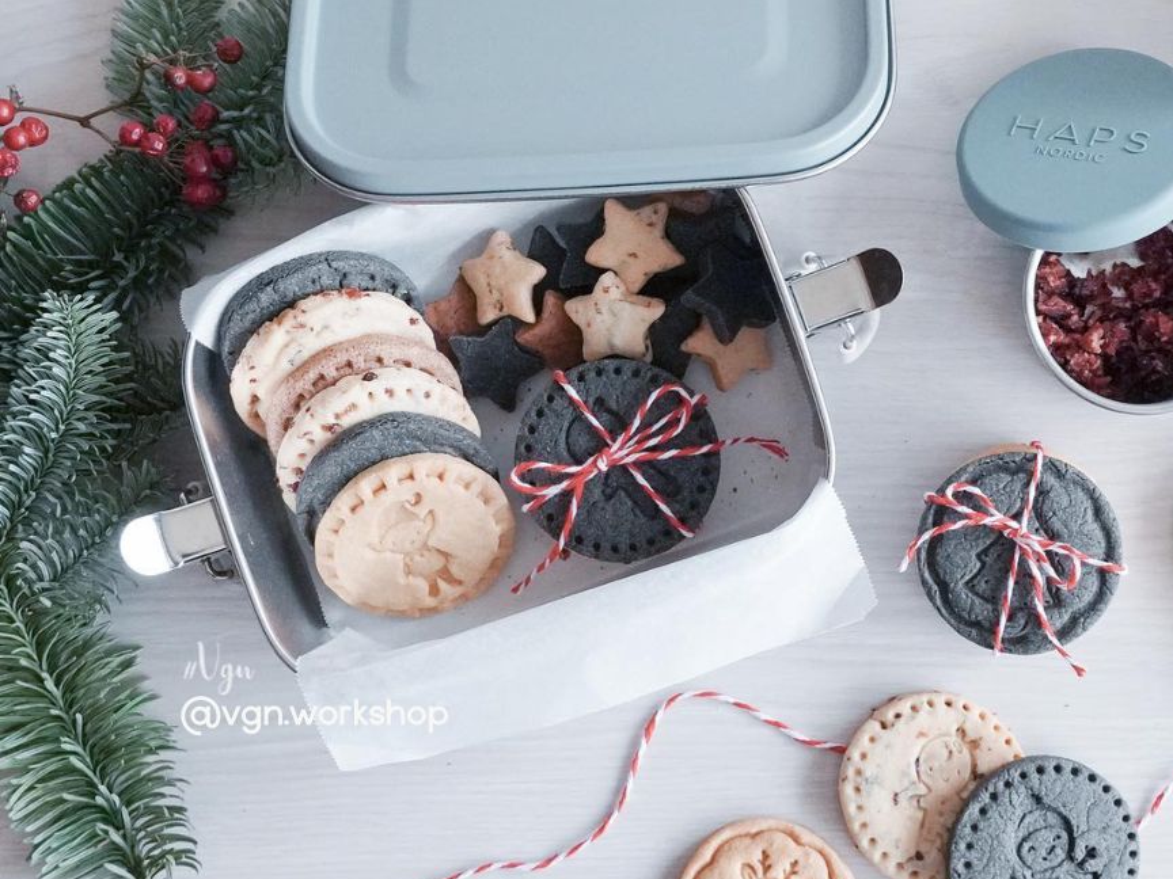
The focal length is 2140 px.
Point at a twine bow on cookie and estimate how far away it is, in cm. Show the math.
Location: (626, 456)
Edges: (527, 505), (770, 438)
Apparent size = sqrt((770 - 527)^2 + (505 - 438)^2) = 252 px
Physical size ≈ 6.8 cm
Depth = focal length * physical size / apparent size = 2140 * 6.8 / 252 = 57.7 cm
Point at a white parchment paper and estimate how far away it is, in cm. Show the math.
Location: (574, 605)
Edges: (258, 489), (868, 605)
Apparent size = sqrt((868 - 258)^2 + (605 - 489)^2) = 621 px
Physical size ≈ 16.3 cm
Depth = focal length * physical size / apparent size = 2140 * 16.3 / 621 = 56.2 cm
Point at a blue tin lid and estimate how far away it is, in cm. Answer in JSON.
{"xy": [588, 7], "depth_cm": 54.4}
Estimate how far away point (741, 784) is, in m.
0.577
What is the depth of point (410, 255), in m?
0.592
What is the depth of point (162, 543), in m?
0.545
